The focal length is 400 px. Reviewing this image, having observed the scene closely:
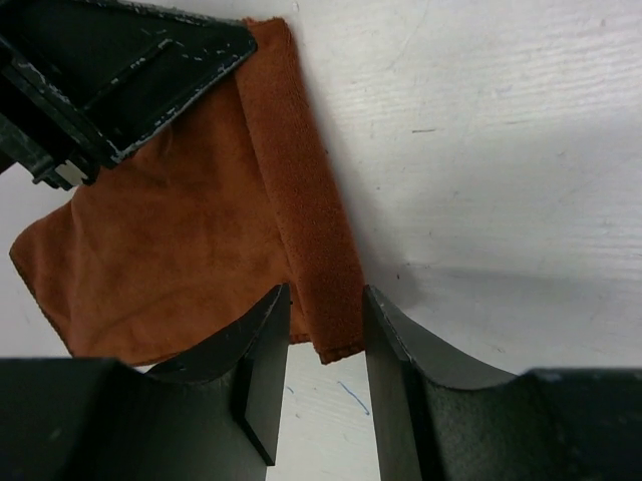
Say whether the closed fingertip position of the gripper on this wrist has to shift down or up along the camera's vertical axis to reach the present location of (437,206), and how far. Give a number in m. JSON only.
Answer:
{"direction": "up", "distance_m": 0.035}

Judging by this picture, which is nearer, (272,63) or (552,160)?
(552,160)

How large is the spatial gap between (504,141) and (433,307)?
77 millimetres

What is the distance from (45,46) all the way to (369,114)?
0.425 ft

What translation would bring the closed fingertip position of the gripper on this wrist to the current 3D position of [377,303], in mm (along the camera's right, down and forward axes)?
(16, -1, -28)

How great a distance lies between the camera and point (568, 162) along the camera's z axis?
0.463 ft

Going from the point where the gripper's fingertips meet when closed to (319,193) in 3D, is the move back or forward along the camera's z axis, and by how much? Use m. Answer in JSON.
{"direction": "forward", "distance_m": 0.030}

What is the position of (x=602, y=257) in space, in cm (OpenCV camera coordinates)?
(10.0, 0.4, 14.3)

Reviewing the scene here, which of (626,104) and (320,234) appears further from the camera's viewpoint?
(320,234)

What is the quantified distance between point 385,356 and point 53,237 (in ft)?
1.021

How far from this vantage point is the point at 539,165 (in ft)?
0.479

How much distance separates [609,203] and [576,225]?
0.041 feet

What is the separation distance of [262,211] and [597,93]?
0.477 feet

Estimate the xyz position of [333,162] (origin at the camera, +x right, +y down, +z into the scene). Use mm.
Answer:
(2, -40, 189)

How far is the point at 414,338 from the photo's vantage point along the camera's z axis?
0.305 ft

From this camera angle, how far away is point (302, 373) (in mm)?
235

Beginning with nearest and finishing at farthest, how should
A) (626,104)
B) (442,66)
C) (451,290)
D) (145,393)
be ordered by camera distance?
(145,393)
(626,104)
(442,66)
(451,290)

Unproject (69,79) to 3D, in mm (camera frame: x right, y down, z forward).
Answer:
(-103, -66, 154)

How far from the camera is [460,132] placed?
6.18 inches

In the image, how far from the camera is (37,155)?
0.475 feet

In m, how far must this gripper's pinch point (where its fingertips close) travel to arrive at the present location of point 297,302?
0.053

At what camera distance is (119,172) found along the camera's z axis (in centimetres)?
23.1

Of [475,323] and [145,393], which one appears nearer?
[145,393]

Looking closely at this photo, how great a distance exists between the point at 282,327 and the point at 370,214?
0.083 m

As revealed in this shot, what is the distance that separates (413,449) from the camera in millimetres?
62

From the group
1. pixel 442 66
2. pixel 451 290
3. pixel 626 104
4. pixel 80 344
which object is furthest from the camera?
pixel 80 344

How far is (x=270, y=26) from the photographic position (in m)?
0.178
